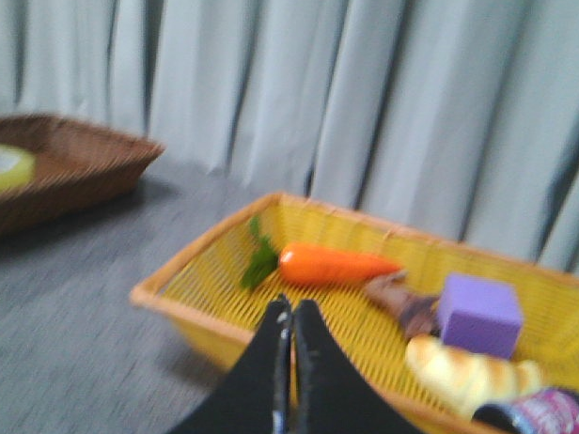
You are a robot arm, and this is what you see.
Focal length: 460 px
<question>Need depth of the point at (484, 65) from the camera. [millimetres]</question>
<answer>around 586 mm</answer>
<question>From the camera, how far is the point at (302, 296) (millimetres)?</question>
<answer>around 479 mm</answer>
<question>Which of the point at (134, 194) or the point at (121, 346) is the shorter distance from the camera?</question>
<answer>the point at (121, 346)</answer>
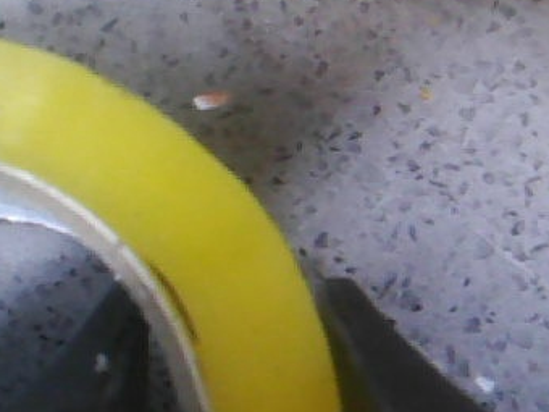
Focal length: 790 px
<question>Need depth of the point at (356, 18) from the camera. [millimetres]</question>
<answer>around 146 mm</answer>
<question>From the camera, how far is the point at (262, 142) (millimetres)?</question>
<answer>around 142 mm</answer>
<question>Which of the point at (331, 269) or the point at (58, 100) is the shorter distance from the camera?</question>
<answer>the point at (58, 100)</answer>
